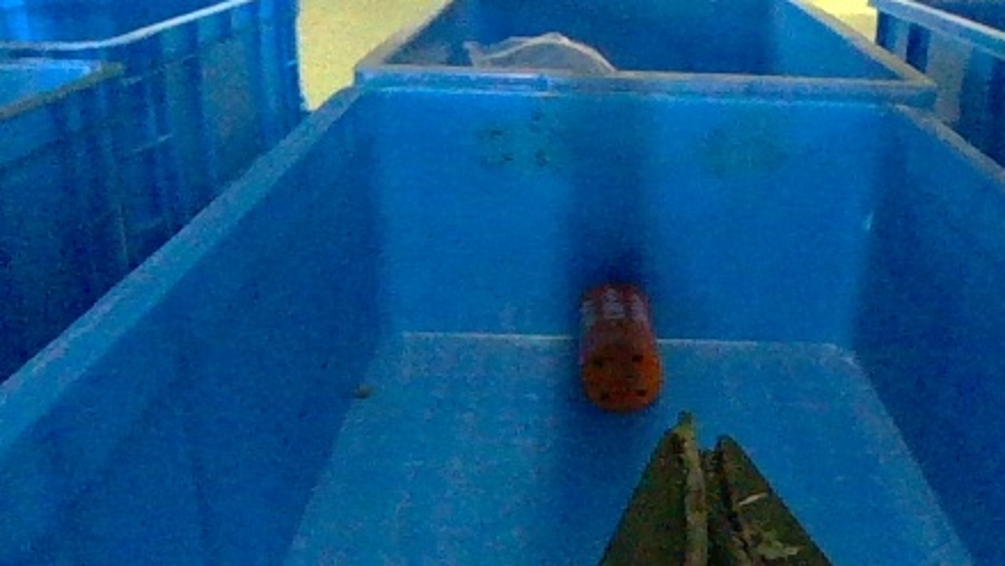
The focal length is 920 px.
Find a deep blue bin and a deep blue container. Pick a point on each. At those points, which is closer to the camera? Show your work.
Deep blue bin: pixel (209, 95), depth ≈ 75.5 cm
Deep blue container: pixel (733, 42), depth ≈ 97.2 cm
Comparison: 75.5 < 97.2
Answer: deep blue bin
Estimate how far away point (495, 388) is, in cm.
52.1
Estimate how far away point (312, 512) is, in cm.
42.3
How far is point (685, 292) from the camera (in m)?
0.561
